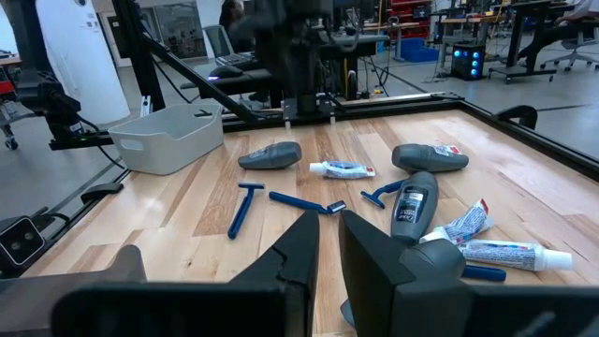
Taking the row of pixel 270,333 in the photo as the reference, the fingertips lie above it.
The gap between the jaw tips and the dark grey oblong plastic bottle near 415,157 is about 14.9 inches.
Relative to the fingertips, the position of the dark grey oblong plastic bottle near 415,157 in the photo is higher.
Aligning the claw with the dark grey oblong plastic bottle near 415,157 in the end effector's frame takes 6.3 inches right and 3.4 inches down.
